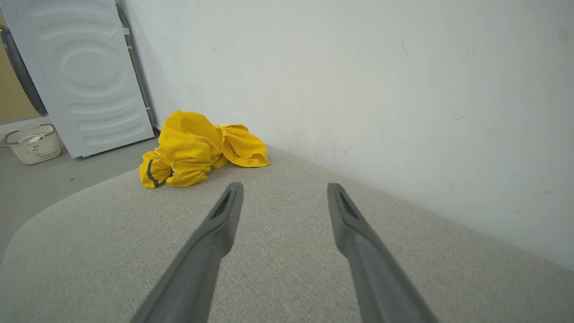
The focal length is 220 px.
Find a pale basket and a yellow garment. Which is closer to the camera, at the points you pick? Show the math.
Pale basket: at (41, 150), depth ≈ 123.8 cm
Yellow garment: at (200, 145), depth ≈ 37.4 cm
Depths: 37.4 < 123.8
Answer: yellow garment
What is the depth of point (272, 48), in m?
0.59
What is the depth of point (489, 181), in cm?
35.9
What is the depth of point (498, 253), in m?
0.27
